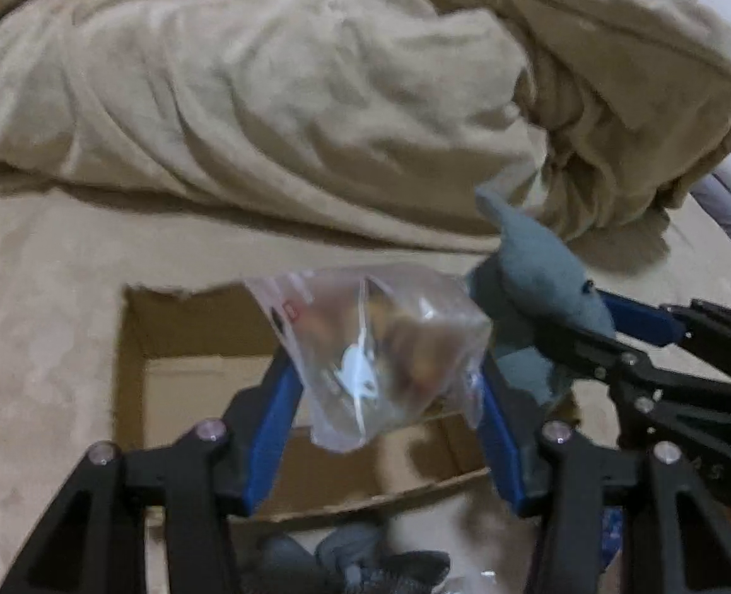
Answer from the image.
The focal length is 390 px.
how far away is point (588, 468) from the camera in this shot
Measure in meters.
About 0.063 meters.

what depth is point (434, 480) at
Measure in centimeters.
About 22.7 centimeters.

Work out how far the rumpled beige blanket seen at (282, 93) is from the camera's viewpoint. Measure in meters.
About 0.278 meters.

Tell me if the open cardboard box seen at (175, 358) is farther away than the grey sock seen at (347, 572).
Yes.

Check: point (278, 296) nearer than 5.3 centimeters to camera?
No.

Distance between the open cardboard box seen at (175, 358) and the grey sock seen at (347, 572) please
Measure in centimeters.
About 16.7 centimeters.

